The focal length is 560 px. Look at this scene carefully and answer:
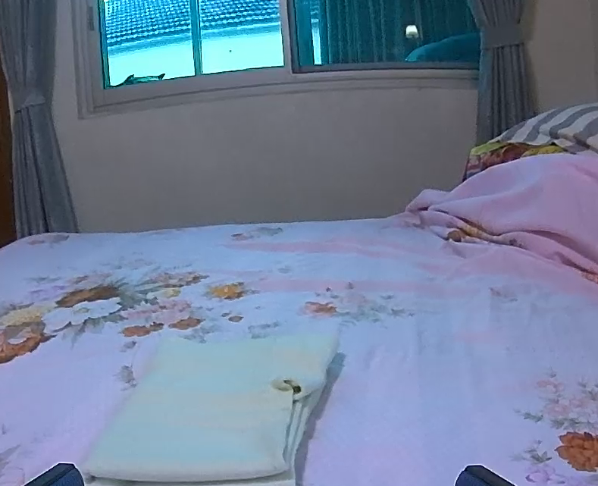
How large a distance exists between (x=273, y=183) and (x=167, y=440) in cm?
176.4

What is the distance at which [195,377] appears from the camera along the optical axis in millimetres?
560

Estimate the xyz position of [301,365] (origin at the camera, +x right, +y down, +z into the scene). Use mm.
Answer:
(3, 123, 557)

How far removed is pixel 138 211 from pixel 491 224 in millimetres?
1600

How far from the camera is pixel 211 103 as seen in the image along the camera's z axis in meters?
2.144

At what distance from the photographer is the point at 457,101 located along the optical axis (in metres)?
2.048

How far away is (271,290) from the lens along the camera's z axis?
0.901 metres

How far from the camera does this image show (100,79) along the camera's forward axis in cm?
220.2

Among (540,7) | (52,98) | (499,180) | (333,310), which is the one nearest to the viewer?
(333,310)

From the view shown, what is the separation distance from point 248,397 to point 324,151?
170.8cm

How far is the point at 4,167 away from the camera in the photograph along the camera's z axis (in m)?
2.240

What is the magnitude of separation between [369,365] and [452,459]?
7.66 inches

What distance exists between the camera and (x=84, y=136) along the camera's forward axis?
2.212 metres

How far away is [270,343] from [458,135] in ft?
5.460

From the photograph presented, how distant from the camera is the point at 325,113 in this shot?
2108 mm

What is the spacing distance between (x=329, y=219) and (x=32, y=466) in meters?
1.794

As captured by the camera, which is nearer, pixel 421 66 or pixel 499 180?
pixel 499 180

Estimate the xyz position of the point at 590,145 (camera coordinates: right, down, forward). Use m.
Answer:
(0.559, -0.207, 0.977)

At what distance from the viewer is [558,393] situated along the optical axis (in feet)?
1.713

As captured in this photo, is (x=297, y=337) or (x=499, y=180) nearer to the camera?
(x=297, y=337)

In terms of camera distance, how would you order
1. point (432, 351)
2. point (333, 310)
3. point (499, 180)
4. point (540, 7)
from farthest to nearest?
point (540, 7), point (499, 180), point (333, 310), point (432, 351)

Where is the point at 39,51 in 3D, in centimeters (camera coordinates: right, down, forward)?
(-103.9, -82.4, 204.9)
